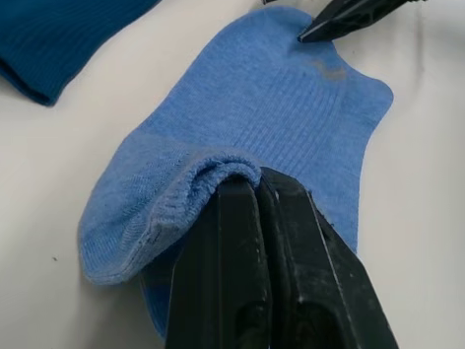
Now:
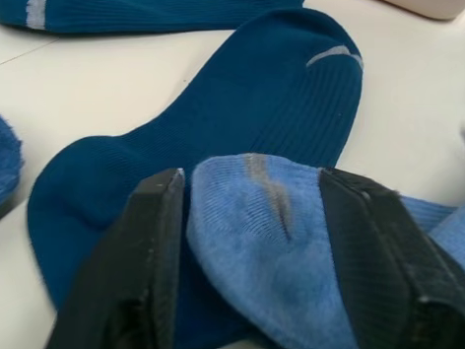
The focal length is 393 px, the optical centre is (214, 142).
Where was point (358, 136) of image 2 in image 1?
[139, 35]
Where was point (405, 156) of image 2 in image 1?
[176, 50]
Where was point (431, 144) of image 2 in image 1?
[204, 42]
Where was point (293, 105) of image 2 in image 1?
[77, 9]
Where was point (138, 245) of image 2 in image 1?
on the gripper
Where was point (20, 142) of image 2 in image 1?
out of view
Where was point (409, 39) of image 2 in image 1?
out of view
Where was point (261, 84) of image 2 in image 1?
out of view
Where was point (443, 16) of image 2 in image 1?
out of view
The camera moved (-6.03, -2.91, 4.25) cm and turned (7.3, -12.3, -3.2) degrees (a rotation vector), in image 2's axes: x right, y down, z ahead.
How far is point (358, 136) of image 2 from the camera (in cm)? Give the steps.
Same point in image 1: (139, 35)
Lens distortion: small
Corrected for the turn = (139, 35) rotated by (-7.3, 12.3, 3.2) degrees = (230, 87)
Parallax in x = 230 - 358 = -128 px
Pixels from centre = 230 - 214 = 16 px
Depth = (focal length × move right - pixels from centre × move ahead) / parallax = (393 × (-6.03) - 16 × 4.25) / (-128) = (-2369.79 - 68) / (-128) = -2437.79 / (-128) = 19.0 cm
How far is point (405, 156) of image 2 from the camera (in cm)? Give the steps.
Same point in image 1: (176, 50)
Lens distortion: small
Corrected for the turn = (176, 50) rotated by (-7.3, 12.3, 3.2) degrees = (264, 102)
Parallax in x = 264 - 405 = -141 px
Pixels from centre = 264 - 214 = 50 px
Depth = (focal length × move right - pixels from centre × move ahead) / parallax = (393 × (-6.03) - 50 × 4.25) / (-141) = (-2369.79 - 212.5) / (-141) = -2582.29 / (-141) = 18.3 cm
